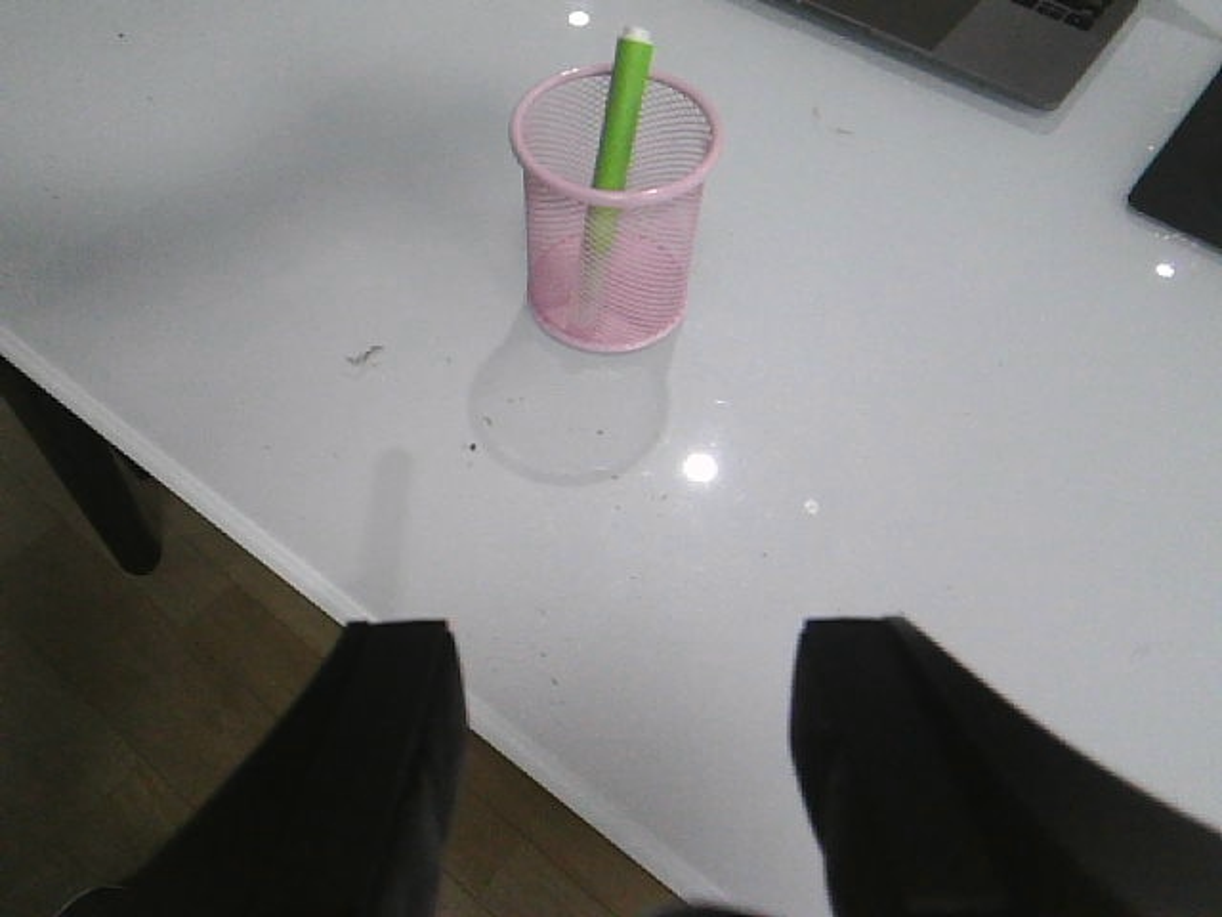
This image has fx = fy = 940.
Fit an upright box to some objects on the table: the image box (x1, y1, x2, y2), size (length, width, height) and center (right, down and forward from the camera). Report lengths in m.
pink mesh pen holder: [510, 65, 722, 352]; [0.086, 0.084, 0.099]; [0.000, -0.111, 0.435] m

